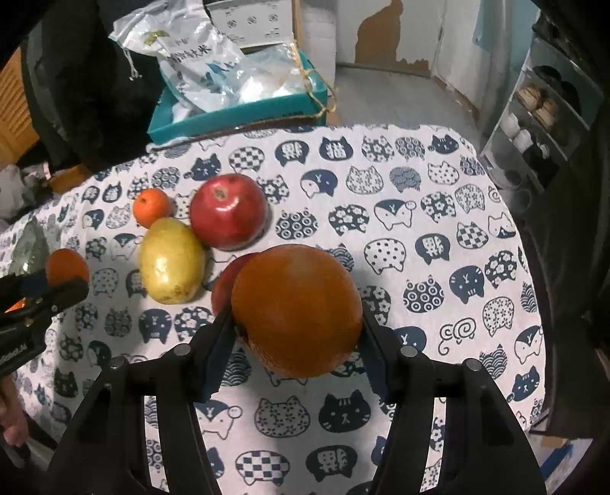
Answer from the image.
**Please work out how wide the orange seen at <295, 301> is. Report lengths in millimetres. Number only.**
50

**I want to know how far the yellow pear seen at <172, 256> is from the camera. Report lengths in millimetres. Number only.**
170

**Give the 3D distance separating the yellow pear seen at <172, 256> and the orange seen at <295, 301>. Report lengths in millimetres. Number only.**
133

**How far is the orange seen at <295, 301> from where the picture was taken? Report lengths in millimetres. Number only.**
81

